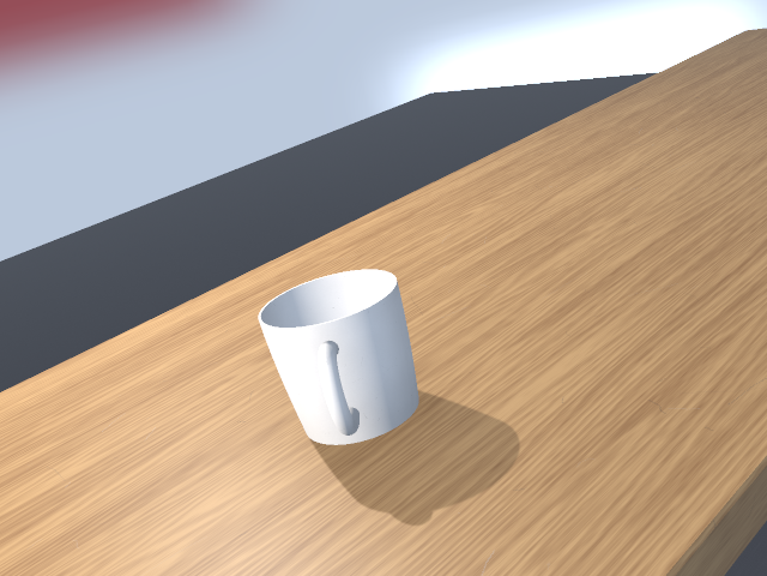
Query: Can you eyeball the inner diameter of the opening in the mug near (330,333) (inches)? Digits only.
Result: 3.1
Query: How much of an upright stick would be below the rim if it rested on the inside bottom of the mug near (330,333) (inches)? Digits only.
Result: 2.9
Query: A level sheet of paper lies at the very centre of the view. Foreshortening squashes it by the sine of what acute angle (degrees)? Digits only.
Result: 19
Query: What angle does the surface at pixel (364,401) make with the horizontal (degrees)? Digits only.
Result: 85
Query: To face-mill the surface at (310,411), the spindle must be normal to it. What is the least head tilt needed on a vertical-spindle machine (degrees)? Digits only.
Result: 84
